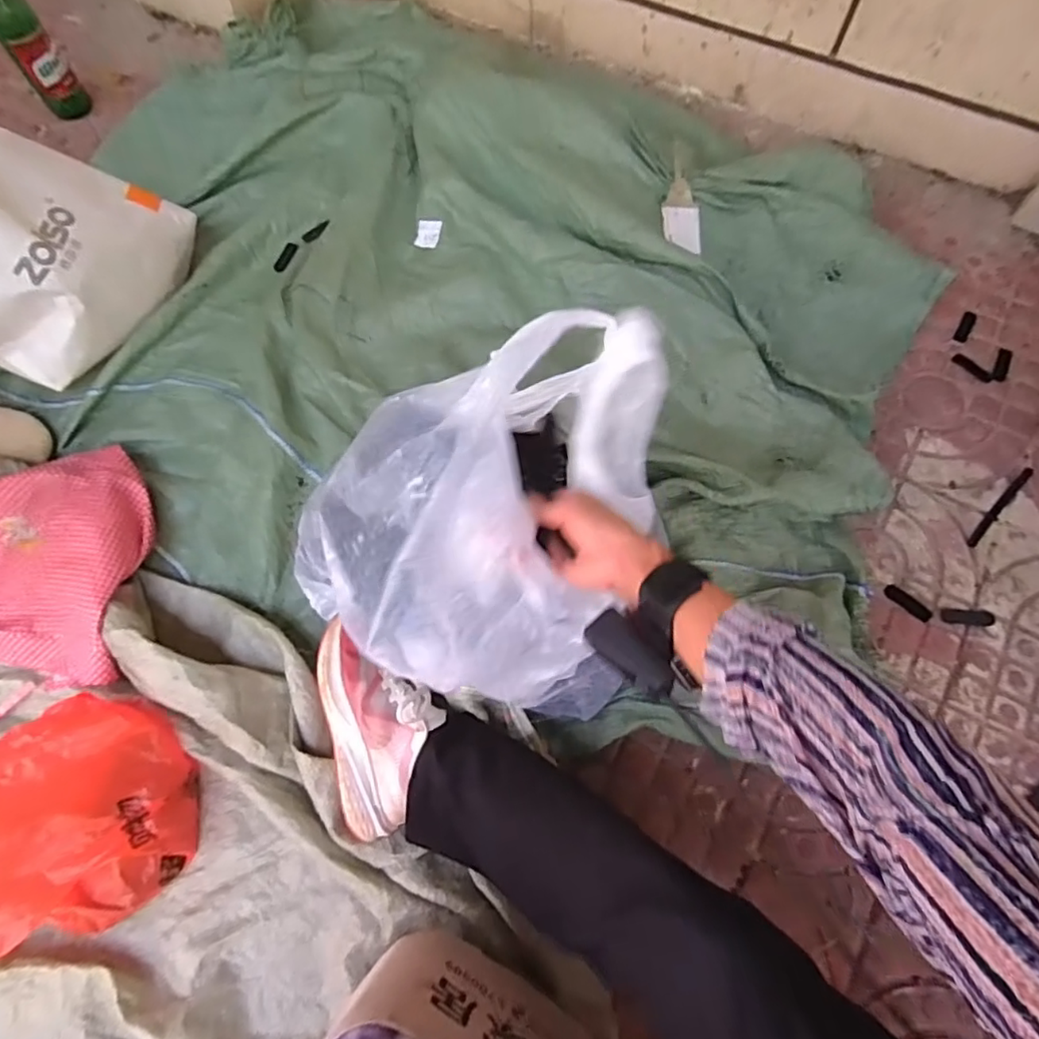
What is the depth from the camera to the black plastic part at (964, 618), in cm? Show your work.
Opposite edges: (939, 616), (996, 620)
Actual size across the line of sight ≈ 6.6 cm
Size in pixels = √((996 − 939)² + (620 − 616)²) = 57 px
Focal length ≈ 590 px
Distance = focal length × actual size ÷ size in pixels = 590 × 6.6 ÷ 57 = 68.3 cm
